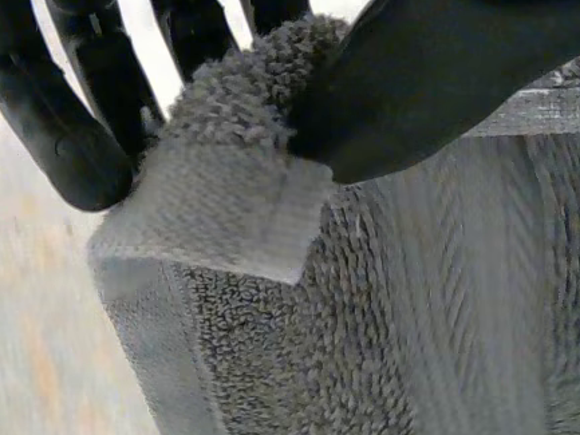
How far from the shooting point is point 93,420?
506 millimetres

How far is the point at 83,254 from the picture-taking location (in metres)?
0.587

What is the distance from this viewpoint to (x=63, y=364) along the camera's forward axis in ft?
1.735

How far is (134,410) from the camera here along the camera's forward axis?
1.681 ft

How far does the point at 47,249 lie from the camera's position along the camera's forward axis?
588 millimetres

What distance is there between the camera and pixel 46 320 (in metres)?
0.548

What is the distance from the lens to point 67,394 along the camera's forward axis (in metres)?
0.515

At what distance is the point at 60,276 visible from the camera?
1.882 feet

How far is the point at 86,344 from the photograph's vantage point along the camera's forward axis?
1.772 ft
